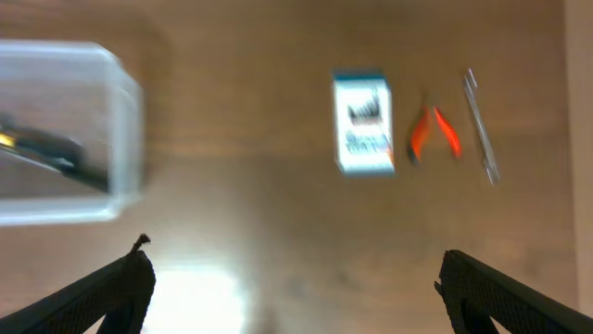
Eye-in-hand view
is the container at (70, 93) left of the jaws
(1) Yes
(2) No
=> 1
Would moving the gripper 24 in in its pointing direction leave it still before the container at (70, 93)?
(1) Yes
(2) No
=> 2
